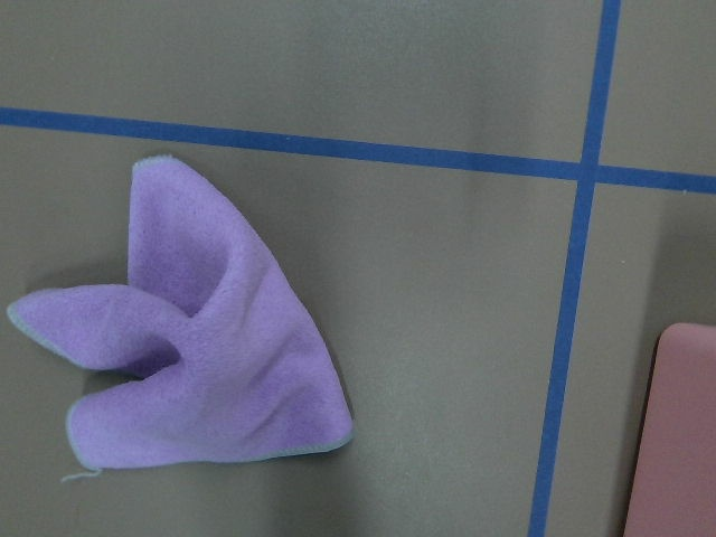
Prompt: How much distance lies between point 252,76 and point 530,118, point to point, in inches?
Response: Approx. 6.3 inches

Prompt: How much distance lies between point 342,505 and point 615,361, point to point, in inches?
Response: Approx. 7.4 inches

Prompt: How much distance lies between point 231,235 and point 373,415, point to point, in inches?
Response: Approx. 5.6 inches

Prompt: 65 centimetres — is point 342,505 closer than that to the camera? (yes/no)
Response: Yes

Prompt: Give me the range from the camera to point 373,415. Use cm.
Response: Approx. 31.4 centimetres

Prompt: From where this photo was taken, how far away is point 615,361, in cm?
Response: Approx. 30.7 centimetres

